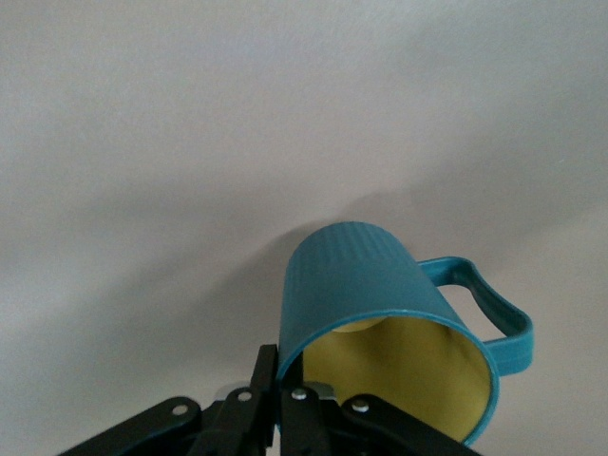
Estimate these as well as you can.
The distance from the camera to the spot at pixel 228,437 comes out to 9 centimeters.
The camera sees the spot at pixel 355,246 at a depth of 18 centimeters.
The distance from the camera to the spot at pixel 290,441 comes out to 9 centimeters.
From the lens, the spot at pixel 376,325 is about 23 centimeters away.
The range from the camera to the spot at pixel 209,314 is 27 centimeters.
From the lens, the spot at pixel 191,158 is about 24 centimeters away.
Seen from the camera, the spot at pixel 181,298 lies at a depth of 27 centimeters.
